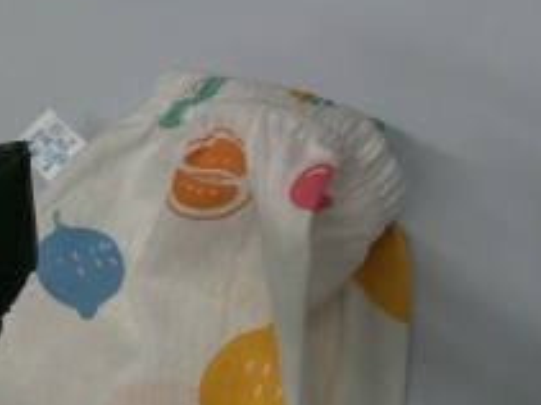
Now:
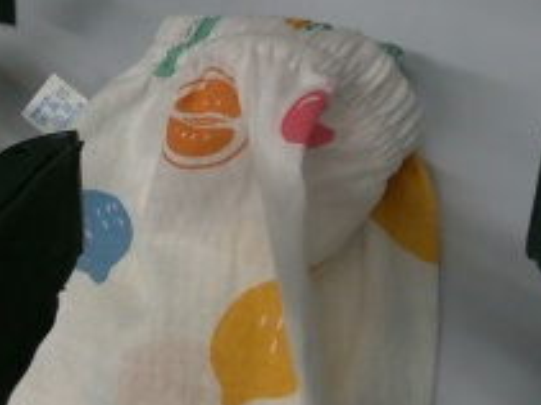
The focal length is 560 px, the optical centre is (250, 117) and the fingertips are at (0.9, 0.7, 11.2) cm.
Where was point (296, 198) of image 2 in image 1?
[301, 259]
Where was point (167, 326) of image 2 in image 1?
[160, 366]
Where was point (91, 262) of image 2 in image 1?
[80, 299]
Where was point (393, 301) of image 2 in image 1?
[368, 355]
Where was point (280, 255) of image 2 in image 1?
[281, 306]
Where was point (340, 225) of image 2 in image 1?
[327, 282]
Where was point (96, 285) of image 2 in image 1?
[84, 321]
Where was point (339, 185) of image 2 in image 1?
[331, 247]
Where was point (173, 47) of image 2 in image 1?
[177, 100]
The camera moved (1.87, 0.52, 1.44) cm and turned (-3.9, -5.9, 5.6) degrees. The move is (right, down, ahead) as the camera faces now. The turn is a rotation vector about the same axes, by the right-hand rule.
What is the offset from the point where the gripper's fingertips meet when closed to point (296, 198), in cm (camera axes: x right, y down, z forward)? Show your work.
Same point in image 1: (301, 259)
Lens distortion: small
Without the rotation = (301, 259) rotated by (3.9, 5.9, -5.6) degrees = (371, 213)
Disparity in x = 371 - 296 = 75 px
Pixels from centre = 371 - 250 = 121 px
Depth = (focal length * move right - pixels from centre * move ahead) / disparity = (560 * 1.87 - 121 * 1.44) / 75 = (1047.2 - 174.24) / 75 = 872.96 / 75 = 11.6 cm
Right of the camera = (x - centre x) * depth / focal length = (296 - 250) * 11.6 / 560 = 1.0 cm
Down from the camera = (y - centre y) * depth / focal length = (198 - 117) * 11.6 / 560 = 1.7 cm
From the fingertips = (right, down, depth) - fingertips = (1.0, 1.7, 11.6) - (0.9, 0.7, 11.2) = (0.1, 1.0, 0.4) cm
Is that point where the fingertips would close? maybe
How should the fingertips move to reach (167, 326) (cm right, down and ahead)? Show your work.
Same point in image 1: (160, 366)
Lens distortion: small
Without the rotation = (160, 366) rotated by (3.9, 5.9, -5.6) degrees = (242, 324)
Disparity in x = 242 - 167 = 75 px
Pixels from centre = 242 - 250 = -8 px
Depth = (focal length * move right - pixels from centre * move ahead) / disparity = (560 * 1.87 - (-8) * 1.44) / 75 = (1047.2 - (-11.52)) / 75 = 1058.72 / 75 = 14.1 cm
Right of the camera = (x - centre x) * depth / focal length = (167 - 250) * 14.1 / 560 = -2.1 cm
Down from the camera = (y - centre y) * depth / focal length = (326 - 117) * 14.1 / 560 = 5.3 cm
From the fingertips = (right, down, depth) - fingertips = (-2.1, 5.3, 14.1) - (0.9, 0.7, 11.2) = (-3.0, 4.6, 2.9) cm
Is that point where the fingertips would close? no
